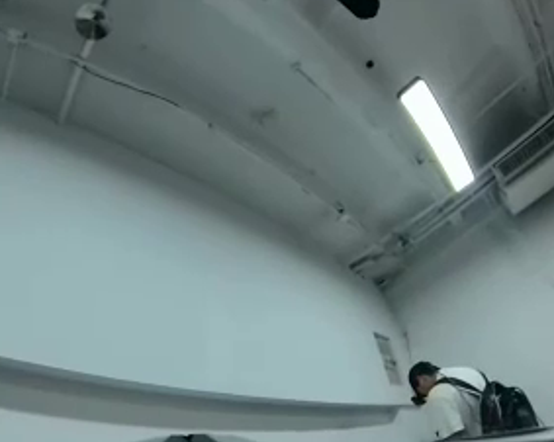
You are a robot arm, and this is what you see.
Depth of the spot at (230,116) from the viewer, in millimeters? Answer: around 2125 mm
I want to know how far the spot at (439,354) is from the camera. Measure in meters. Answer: around 3.03 m
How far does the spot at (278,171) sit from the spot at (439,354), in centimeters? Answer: around 263 cm
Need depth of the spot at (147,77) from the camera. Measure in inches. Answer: around 68 in
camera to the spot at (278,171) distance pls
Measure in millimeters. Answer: around 2189 mm
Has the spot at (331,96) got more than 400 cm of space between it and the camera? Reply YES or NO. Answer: NO
